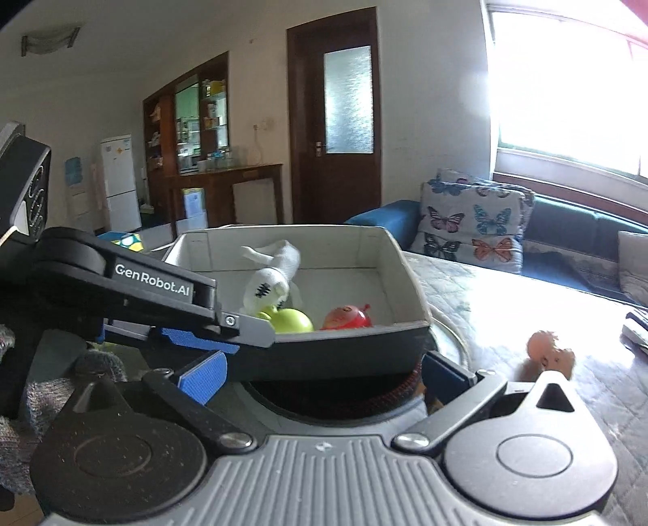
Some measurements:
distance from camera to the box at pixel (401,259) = 0.3 meters.
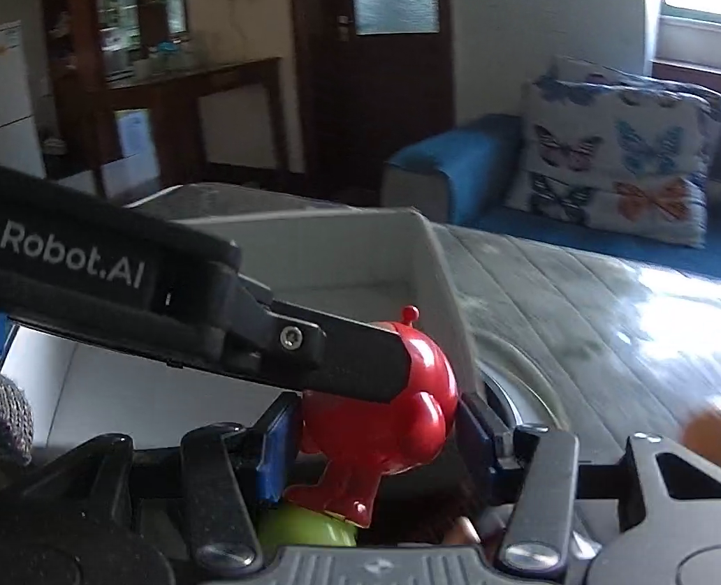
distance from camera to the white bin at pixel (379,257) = 0.4 meters.
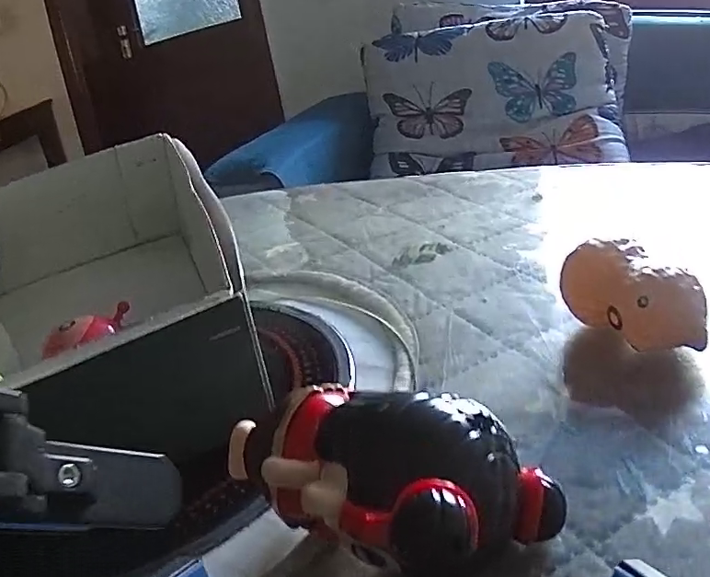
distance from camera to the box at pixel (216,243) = 0.3 meters.
